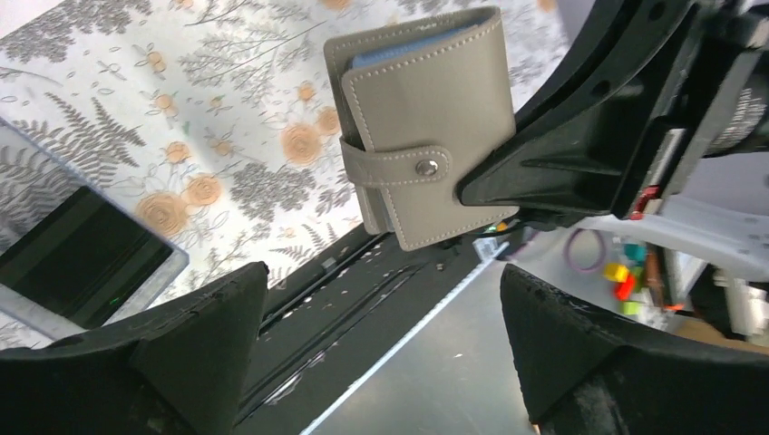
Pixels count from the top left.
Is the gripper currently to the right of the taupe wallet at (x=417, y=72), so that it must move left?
Nope
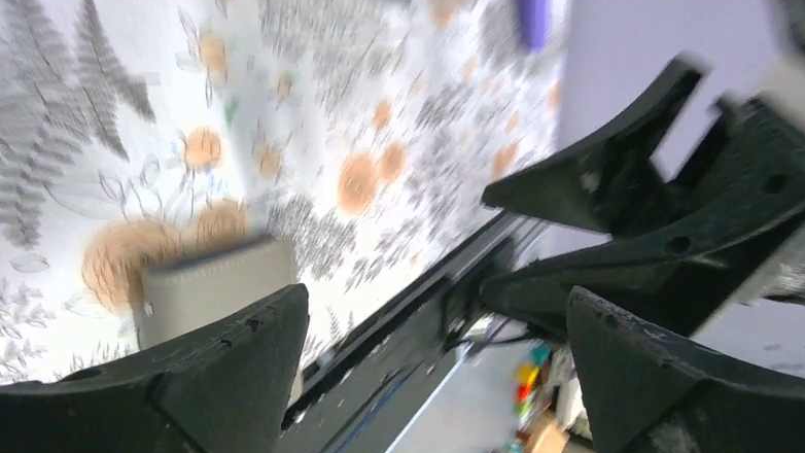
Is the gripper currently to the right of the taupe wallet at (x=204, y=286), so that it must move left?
Yep
